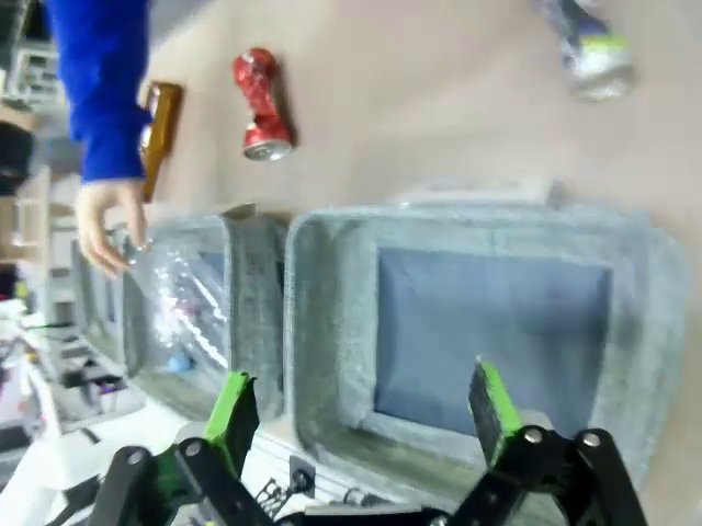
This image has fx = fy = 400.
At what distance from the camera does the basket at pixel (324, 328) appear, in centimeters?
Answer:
about 36.3 cm
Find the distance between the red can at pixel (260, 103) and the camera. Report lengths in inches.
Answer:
about 15.2 in
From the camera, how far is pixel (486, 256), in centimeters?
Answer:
about 30.2 cm
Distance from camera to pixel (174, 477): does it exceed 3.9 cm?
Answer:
yes
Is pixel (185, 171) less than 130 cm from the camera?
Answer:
yes
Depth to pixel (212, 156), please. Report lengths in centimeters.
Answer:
about 50.3 cm
